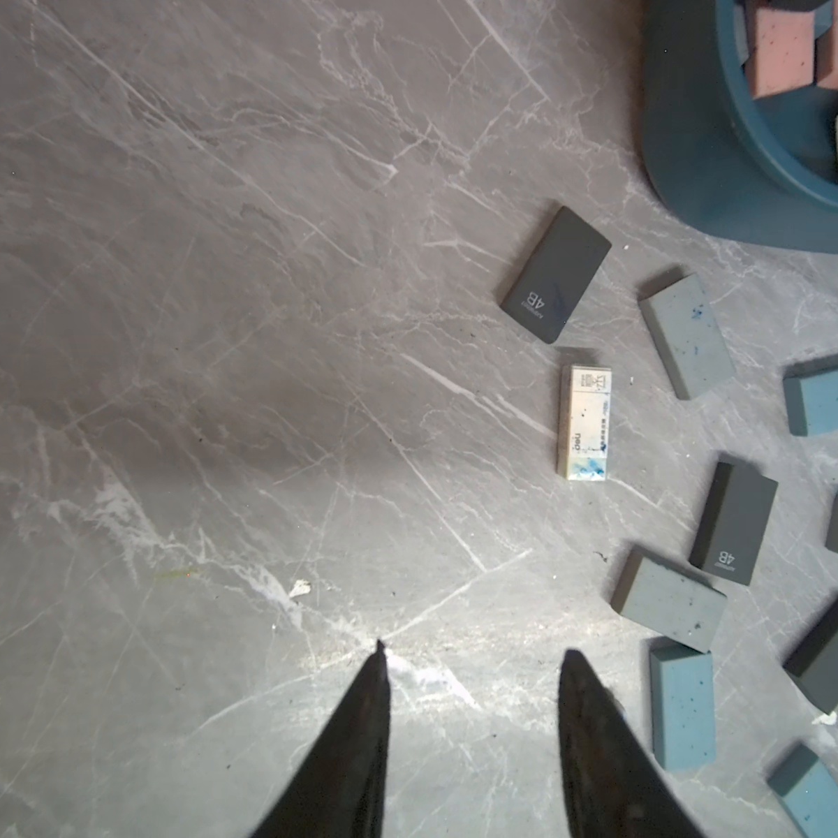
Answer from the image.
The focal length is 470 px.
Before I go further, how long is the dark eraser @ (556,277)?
4.6 centimetres
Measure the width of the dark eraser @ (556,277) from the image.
2.5 centimetres
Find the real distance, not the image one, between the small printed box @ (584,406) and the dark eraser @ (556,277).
4.8 centimetres
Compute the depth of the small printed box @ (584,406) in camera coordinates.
18.3 centimetres
